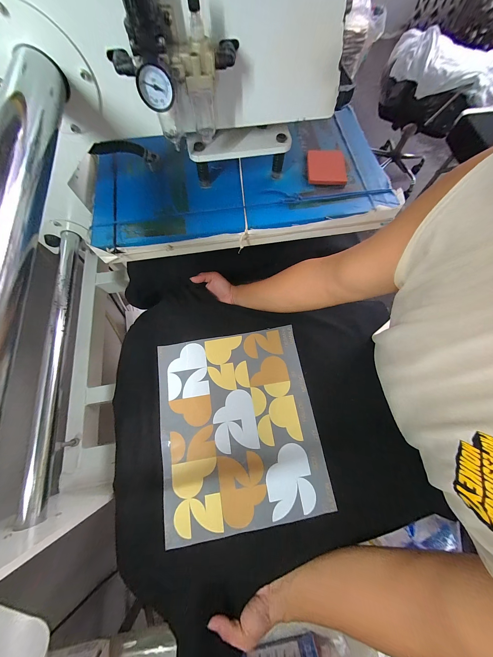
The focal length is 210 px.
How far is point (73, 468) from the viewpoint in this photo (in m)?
0.492

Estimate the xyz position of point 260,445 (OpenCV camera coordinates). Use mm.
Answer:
(26, 214, 388)

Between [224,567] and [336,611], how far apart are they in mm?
165

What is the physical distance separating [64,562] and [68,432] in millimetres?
286

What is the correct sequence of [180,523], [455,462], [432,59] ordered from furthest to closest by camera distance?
[432,59] → [180,523] → [455,462]

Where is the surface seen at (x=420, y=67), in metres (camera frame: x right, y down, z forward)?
(1.011, -1.518, 1.239)

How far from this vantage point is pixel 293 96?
1.096 feet

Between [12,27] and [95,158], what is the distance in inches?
7.57

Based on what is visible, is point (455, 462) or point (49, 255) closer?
point (455, 462)

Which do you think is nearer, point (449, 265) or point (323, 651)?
point (449, 265)

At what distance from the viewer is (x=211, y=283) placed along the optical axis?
490 millimetres

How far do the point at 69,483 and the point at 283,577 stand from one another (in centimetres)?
47.8

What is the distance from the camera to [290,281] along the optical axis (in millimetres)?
401

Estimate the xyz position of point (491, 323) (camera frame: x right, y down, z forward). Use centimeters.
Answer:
(20.8, -0.4, 18.1)

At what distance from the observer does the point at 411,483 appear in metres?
0.368

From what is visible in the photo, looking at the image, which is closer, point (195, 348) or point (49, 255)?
point (195, 348)

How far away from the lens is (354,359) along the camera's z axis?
0.454 metres

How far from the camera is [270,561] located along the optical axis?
1.135 feet

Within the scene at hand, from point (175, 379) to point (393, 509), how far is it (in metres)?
0.448

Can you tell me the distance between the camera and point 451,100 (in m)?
1.243

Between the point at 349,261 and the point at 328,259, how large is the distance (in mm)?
55

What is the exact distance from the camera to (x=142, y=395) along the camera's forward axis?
434 mm

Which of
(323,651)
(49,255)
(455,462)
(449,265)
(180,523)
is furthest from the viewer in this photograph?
(49,255)
